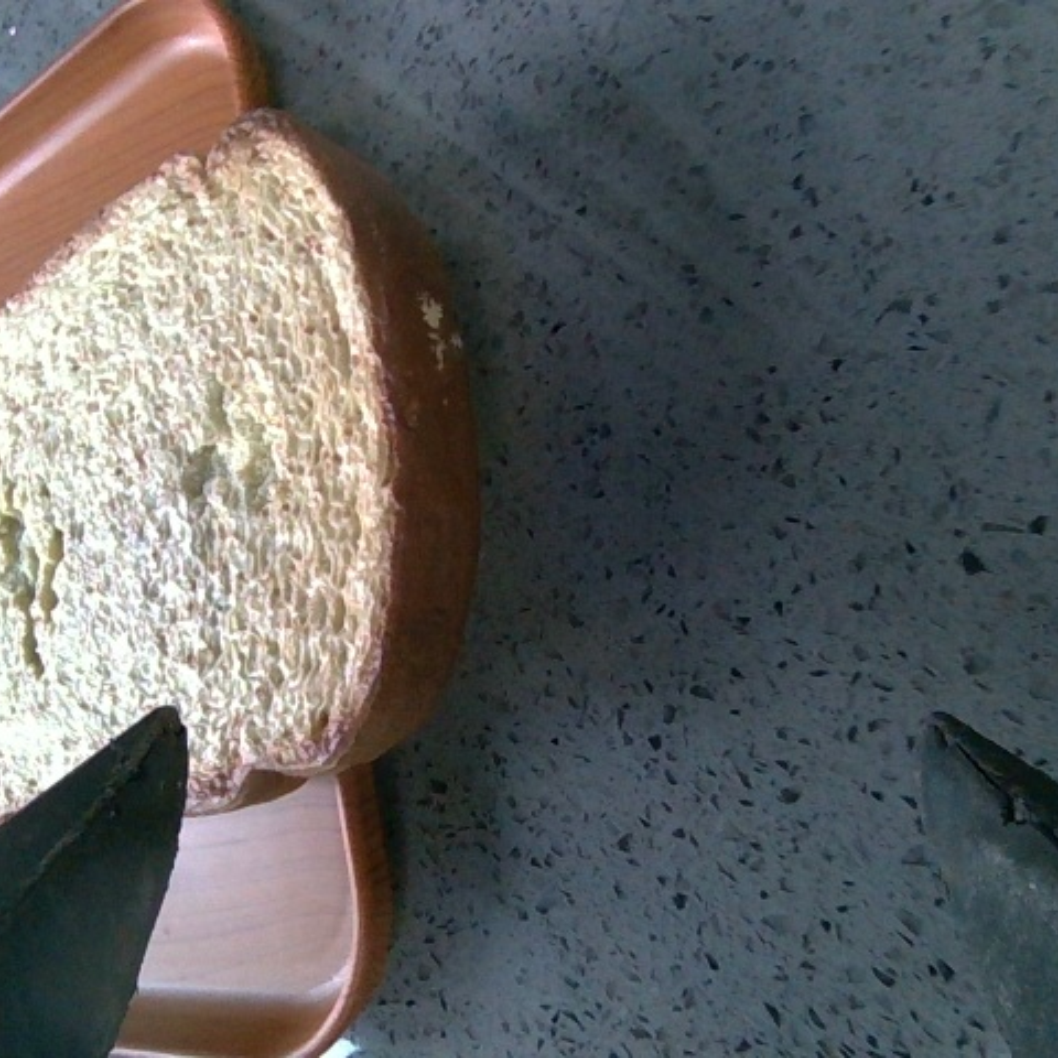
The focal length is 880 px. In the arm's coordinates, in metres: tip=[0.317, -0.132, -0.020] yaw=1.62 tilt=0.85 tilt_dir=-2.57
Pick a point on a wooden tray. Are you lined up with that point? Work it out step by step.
Wooden tray: at (265, 957)
Going straight down, the gripper lands at: (660, 728)
Error right in the picture ≈ -0.084 m
Error up in the picture ≈ -0.048 m
Picture right, in the arm's axes = (cos(yaw), sin(yaw)) = (cos(1.62), sin(1.62)) = (-0.049, 0.999)
Picture up, in the arm's axes = (-sin(yaw), cos(yaw)) = (-0.999, -0.049)
Move = error right * picture right + error up * picture up = -0.084 * (-0.049, 0.999) + (-0.048) * (-0.999, -0.049) = (0.052, -0.082) m
New position = tip + move = (0.317, -0.132) + (0.052, -0.082) = (0.369, -0.214) m
Length of the move = sqrt(0.052^2 + (-0.082)^2) = 0.097 m
Lined up (within 0.02 m)? 0.097 >= 0.02, so no
